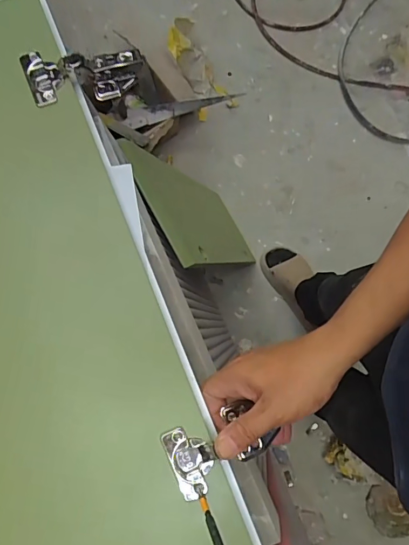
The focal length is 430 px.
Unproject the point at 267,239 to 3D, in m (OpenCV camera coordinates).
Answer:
(0.201, -0.104, 1.363)

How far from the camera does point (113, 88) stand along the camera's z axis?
0.475 metres

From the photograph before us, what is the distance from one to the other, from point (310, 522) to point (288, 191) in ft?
3.256

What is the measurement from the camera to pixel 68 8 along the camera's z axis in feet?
4.609

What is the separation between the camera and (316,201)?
1.415 m

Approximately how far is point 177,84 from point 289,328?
83.1 cm

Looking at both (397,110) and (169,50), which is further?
(397,110)

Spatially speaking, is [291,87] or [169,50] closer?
[169,50]

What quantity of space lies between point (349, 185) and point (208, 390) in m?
1.210

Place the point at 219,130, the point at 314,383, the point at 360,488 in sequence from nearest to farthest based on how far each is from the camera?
the point at 314,383
the point at 360,488
the point at 219,130

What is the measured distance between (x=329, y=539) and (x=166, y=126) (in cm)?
126.1

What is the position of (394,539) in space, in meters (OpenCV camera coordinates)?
(0.535, 0.755, 1.189)

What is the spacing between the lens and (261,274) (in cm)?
133.9

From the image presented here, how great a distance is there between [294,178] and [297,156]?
76mm

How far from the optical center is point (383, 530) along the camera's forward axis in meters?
1.197

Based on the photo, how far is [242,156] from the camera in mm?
1402

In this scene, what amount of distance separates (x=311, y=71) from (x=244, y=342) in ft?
3.135

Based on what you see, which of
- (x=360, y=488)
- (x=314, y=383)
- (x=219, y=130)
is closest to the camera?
(x=314, y=383)

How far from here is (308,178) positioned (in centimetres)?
142.8

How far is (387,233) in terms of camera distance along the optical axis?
4.529 feet

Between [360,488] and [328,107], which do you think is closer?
[360,488]

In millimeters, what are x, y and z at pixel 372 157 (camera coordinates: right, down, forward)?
(558, -383, 1448)

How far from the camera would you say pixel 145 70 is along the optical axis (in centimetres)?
126.0
